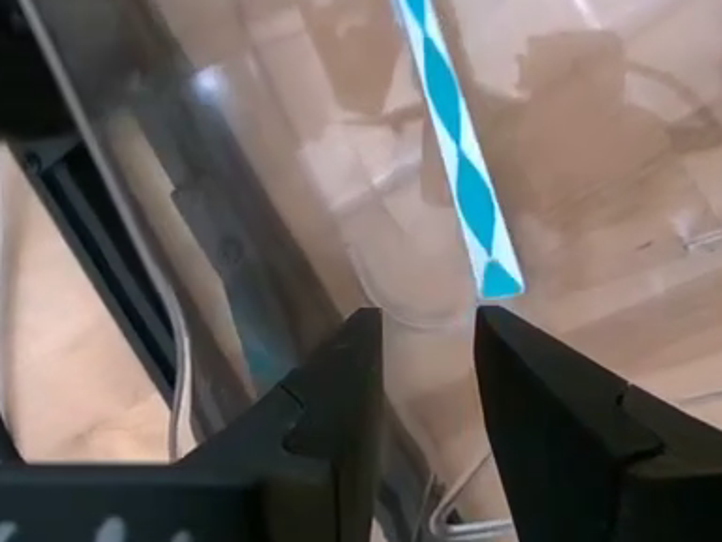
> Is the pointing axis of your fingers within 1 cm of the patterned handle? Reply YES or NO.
NO
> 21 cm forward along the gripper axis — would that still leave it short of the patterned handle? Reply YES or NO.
NO
